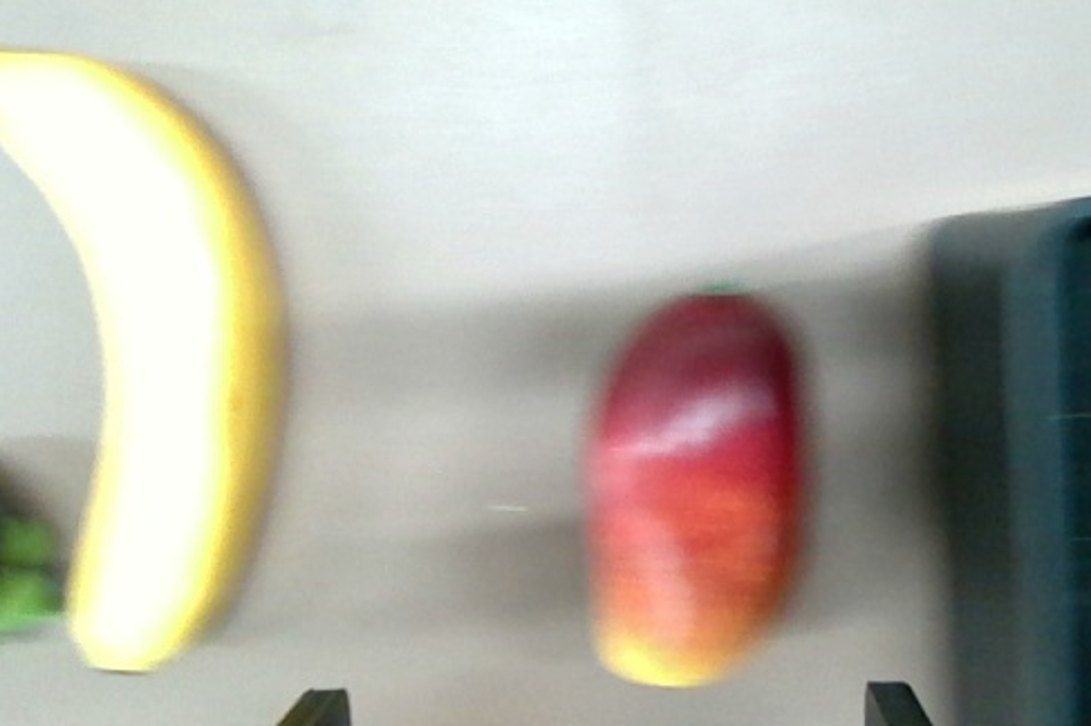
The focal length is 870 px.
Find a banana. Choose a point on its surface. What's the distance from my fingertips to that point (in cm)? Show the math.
Where the fingertips would meet: pixel (613, 705), depth ≈ 16.4 cm
Banana: pixel (151, 200), depth ≈ 23.1 cm
Ahead = object depth - fingertip depth = 23.1 - 16.4 = 6.7 cm
Right of the fingertips ≈ -12.8 cm
Down from the fingertips ≈ -11.0 cm
Total distance = √(ahead² + right² + down²) = √(6.7² + (-12.8)² + (-11.0)²) = 18.2 cm
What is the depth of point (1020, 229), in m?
0.182
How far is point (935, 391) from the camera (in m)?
0.277
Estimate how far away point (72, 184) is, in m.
0.230
